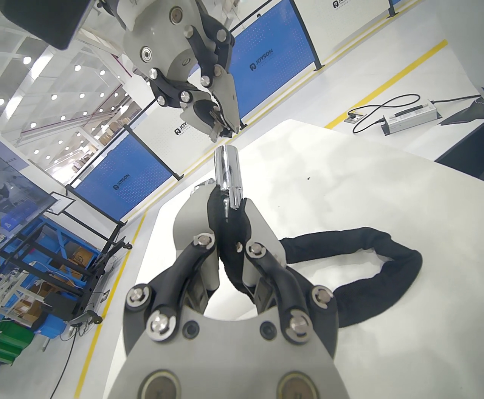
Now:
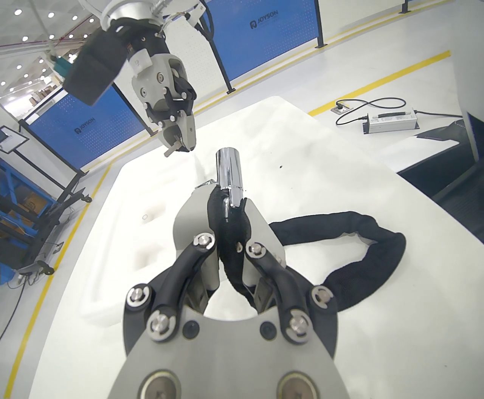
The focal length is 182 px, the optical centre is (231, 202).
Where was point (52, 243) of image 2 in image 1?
[99, 292]
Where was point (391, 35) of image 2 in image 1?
[385, 39]
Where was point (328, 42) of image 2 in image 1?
[325, 63]
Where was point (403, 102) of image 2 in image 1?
[417, 97]
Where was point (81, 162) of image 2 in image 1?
[121, 213]
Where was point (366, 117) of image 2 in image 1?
[383, 119]
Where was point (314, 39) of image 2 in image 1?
[311, 63]
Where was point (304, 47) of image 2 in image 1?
[304, 72]
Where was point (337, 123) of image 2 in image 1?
[354, 131]
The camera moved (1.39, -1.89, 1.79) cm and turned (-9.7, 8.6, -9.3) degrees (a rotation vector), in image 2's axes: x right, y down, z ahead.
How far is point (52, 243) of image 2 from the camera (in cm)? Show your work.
In image 1: (99, 292)
Lens distortion: too large to triangulate
Estimated depth ~ 198.8 cm
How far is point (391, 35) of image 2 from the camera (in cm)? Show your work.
In image 1: (385, 39)
Lens distortion: too large to triangulate
Estimated depth ~ 183.9 cm
